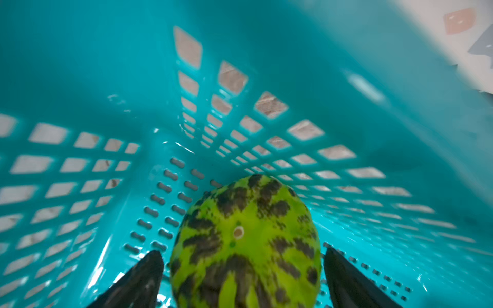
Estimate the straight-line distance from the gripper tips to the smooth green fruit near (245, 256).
1.0 in from the fingertips.
